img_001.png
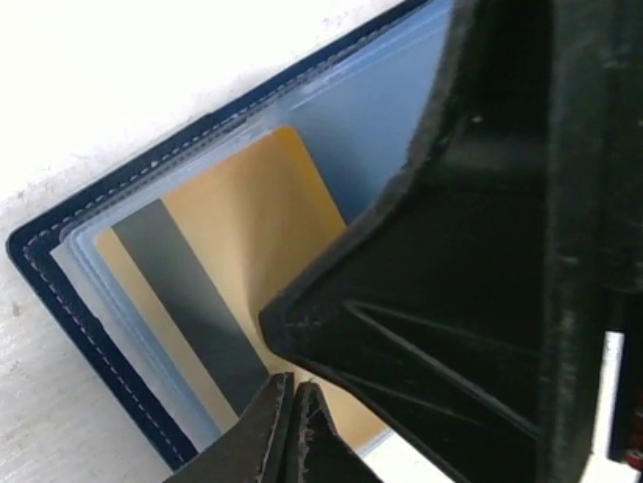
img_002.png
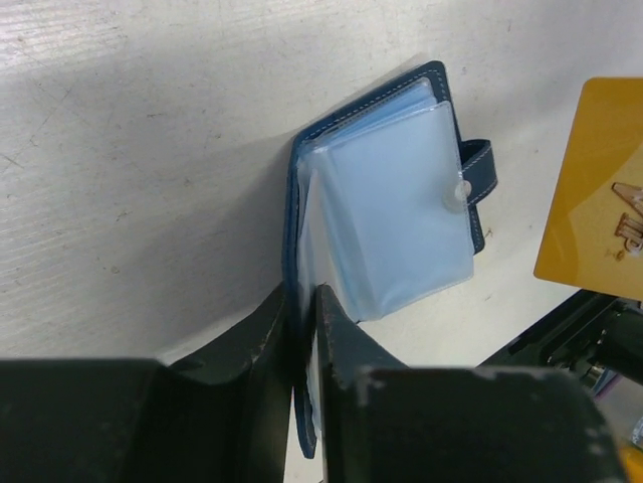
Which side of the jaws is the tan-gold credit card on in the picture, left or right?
Right.
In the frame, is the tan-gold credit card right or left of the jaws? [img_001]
Left.
